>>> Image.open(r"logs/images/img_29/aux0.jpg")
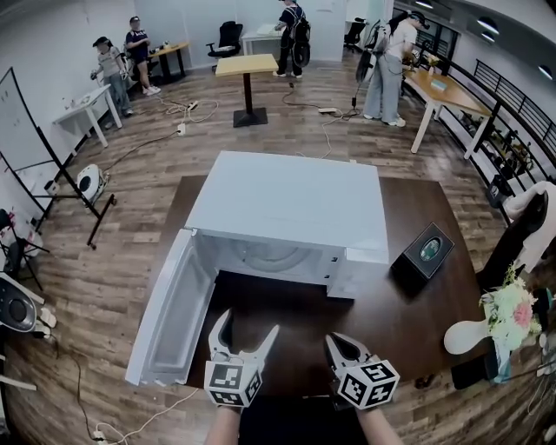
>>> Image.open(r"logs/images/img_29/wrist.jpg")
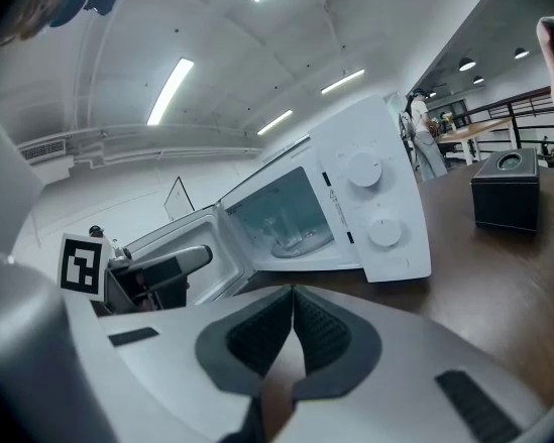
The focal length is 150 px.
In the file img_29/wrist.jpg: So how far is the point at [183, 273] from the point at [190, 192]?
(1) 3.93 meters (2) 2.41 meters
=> 1
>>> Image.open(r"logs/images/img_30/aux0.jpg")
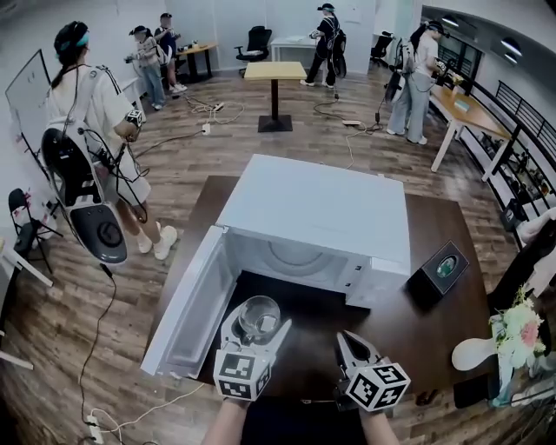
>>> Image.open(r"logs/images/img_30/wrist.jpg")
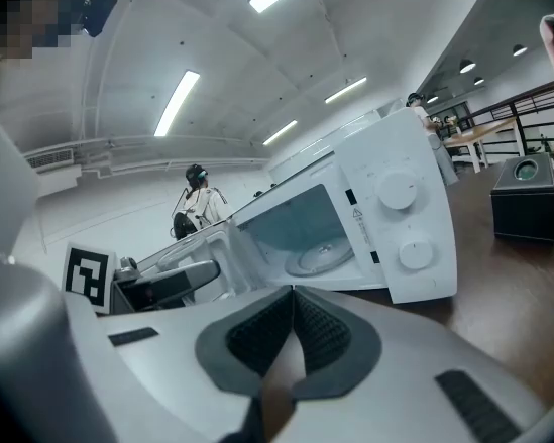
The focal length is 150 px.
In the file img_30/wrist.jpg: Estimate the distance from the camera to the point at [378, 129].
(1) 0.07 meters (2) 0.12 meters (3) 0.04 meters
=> 2
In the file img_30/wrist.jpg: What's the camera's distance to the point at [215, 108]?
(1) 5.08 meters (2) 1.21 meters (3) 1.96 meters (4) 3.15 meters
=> 4
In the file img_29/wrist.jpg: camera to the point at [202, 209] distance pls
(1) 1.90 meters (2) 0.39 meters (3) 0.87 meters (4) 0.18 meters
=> 2
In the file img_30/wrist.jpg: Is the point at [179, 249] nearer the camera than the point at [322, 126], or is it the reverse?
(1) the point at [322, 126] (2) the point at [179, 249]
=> 2
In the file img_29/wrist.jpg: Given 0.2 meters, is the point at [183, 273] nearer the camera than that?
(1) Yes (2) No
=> 1
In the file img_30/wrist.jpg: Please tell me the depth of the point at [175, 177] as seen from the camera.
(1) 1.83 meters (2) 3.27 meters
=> 2
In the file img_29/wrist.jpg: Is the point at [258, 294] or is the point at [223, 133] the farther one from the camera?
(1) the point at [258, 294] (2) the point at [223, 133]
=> 2
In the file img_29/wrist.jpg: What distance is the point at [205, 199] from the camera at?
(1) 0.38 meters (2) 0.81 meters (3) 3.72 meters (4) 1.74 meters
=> 3
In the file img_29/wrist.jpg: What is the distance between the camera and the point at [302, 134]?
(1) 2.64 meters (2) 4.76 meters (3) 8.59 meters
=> 2
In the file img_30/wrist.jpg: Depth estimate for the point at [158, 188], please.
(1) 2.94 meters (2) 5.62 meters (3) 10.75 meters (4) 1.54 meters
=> 1
